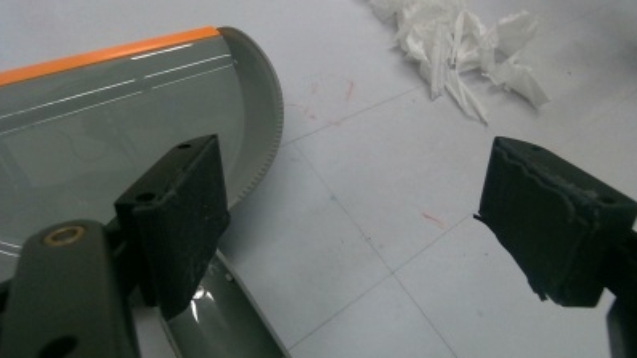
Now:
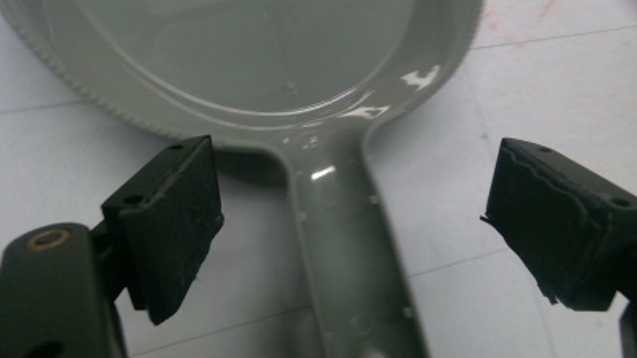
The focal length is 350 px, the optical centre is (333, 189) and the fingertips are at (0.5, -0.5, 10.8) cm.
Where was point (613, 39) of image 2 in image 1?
[404, 100]
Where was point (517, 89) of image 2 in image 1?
[347, 154]
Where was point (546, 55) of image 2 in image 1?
[360, 124]
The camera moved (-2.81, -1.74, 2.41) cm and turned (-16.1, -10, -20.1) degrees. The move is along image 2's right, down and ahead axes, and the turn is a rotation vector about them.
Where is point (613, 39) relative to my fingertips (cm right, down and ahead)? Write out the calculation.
In image 1: (404, 100)
Lens distortion: small
Without the rotation = (404, 100) rotated by (16.1, 10, 20.1) degrees = (533, 25)
Disparity in x = 533 - 613 = -80 px
Pixels from centre = 533 - 333 = 200 px
Depth = (focal length * move right - pixels from centre * move ahead) / disparity = (350 * (-2.81) - 200 * 2.41) / (-80) = (-983.5 - 482) / (-80) = -1465.5 / (-80) = 18.3 cm
Right of the camera ~ 14.8 cm
Down from the camera ~ -8.0 cm
Offset = (right, down, depth) - fingertips = (14.8, -8.0, 18.3) - (0.5, -0.5, 10.8) = (14.3, -7.5, 7.5) cm
Between the fingers? no
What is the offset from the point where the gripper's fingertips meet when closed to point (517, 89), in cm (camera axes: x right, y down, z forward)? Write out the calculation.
In image 1: (347, 154)
Lens distortion: small
Without the rotation = (347, 154) rotated by (16.1, 10, 20.1) degrees = (442, 68)
Disparity in x = 442 - 517 = -75 px
Pixels from centre = 442 - 333 = 109 px
Depth = (focal length * move right - pixels from centre * move ahead) / disparity = (350 * (-2.81) - 109 * 2.41) / (-75) = (-983.5 - 262.69) / (-75) = -1246.19 / (-75) = 16.6 cm
Right of the camera = (x - centre x) * depth / focal length = (517 - 333) * 16.6 / 350 = 8.7 cm
Down from the camera = (y - centre y) * depth / focal length = (89 - 189) * 16.6 / 350 = -4.7 cm
Offset = (right, down, depth) - fingertips = (8.7, -4.7, 16.6) - (0.5, -0.5, 10.8) = (8.2, -4.2, 5.8) cm
Between the fingers? no
